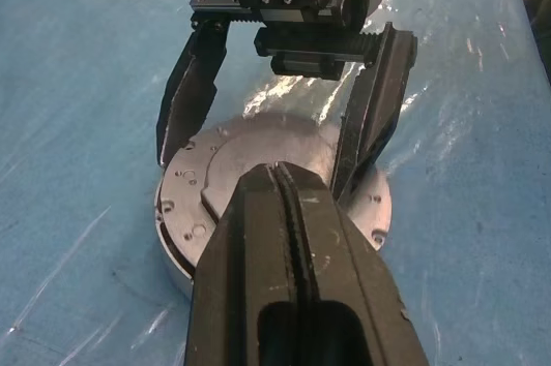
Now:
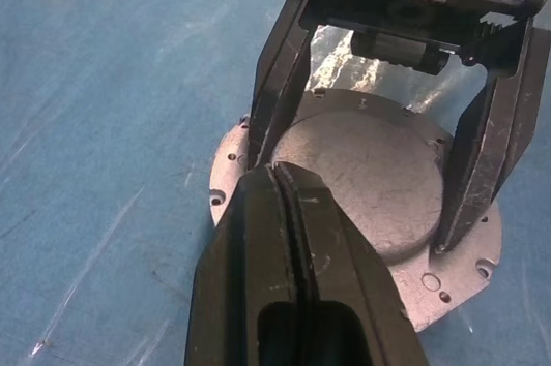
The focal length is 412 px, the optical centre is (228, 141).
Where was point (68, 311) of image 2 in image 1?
[39, 303]
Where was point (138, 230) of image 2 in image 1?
[103, 238]
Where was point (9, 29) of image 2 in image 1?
[10, 69]
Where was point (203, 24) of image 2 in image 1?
hidden
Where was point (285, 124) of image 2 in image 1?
moved
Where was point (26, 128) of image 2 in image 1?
[17, 153]
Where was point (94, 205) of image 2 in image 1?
[69, 217]
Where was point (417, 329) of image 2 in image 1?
hidden
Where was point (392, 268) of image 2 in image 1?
hidden
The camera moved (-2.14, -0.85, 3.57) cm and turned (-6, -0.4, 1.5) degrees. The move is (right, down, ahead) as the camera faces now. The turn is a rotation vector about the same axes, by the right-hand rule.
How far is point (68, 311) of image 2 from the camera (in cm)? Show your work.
Same point in image 1: (39, 303)
Lens distortion: small
With the camera's turn undone = (39, 303) rotated by (6, 0.4, -1.5) degrees = (53, 259)
Disparity in y = 259 − 311 = -52 px
Pixels from centre = 259 − 141 = 118 px
Depth = (focal length × move down − pixels from centre × move ahead) ÷ disparity = (412 × (-0.85) − 118 × 3.57) ÷ (-52) = (-350.2 − 421.26) ÷ (-52) = -771.46 ÷ (-52) = 14.8 cm
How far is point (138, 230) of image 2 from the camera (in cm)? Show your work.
Same point in image 1: (103, 238)
Lens distortion: small
With the camera's turn undone = (103, 238) rotated by (6, 0.4, -1.5) degrees = (110, 196)
Disparity in y = 196 − 230 = -34 px
Pixels from centre = 196 − 141 = 55 px
Depth = (focal length × move down − pixels from centre × move ahead) ÷ disparity = (412 × (-0.85) − 55 × 3.57) ÷ (-34) = (-350.2 − 196.35) ÷ (-34) = -546.55 ÷ (-34) = 16.1 cm
